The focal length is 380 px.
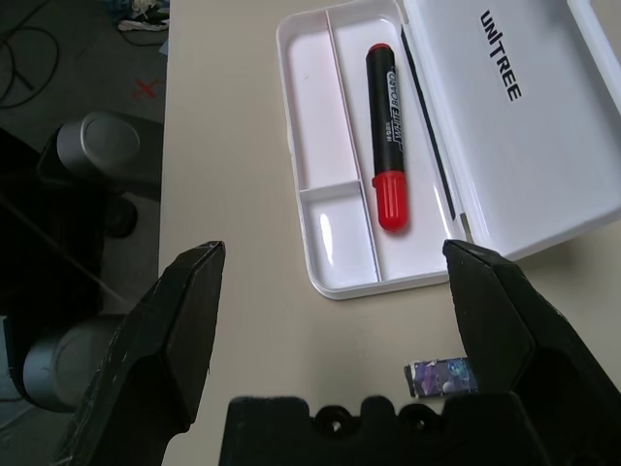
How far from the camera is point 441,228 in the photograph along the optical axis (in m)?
0.206

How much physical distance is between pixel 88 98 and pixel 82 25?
34.3cm

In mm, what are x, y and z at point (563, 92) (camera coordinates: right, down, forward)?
(98, -53, 144)

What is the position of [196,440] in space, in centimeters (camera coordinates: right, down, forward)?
(-5.5, 10.7, 19.6)

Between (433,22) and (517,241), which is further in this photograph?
(433,22)

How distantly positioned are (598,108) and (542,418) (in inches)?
4.33

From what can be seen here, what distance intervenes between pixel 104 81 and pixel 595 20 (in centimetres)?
142.4

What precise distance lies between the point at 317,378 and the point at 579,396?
0.470 ft

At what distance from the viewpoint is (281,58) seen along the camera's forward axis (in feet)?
0.850

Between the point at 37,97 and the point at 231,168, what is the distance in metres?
1.417

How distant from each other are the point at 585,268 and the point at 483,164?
0.075 metres

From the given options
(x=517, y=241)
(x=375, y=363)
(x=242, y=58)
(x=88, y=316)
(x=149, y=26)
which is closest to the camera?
(x=517, y=241)

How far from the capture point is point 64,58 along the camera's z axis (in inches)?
52.41

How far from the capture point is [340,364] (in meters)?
0.196

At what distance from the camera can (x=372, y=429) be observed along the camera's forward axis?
0.188 feet

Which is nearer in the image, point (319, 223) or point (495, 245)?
point (495, 245)

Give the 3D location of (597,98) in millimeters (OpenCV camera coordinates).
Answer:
(100, -46, 130)

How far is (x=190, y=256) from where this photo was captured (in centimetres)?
10.6

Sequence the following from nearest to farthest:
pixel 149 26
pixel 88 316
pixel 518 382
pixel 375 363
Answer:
pixel 518 382 → pixel 375 363 → pixel 88 316 → pixel 149 26

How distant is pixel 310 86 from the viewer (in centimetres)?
25.2

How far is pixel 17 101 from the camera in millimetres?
1306

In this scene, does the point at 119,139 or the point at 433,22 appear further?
the point at 119,139

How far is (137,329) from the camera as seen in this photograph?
0.081m
